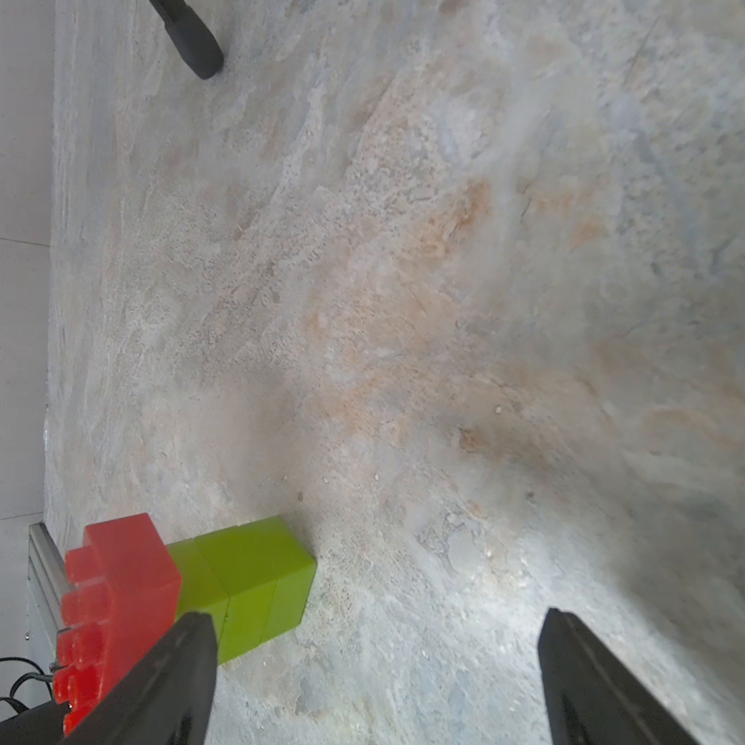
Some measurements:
> is the gripper right of the lime-green block at pixel (202, 596)
Reply YES or NO.
YES
> If the end effector travels 9 cm straight along where it's pointed, does it stop short of the lime-green block at pixel (202, 596)? Reply YES or NO.
NO
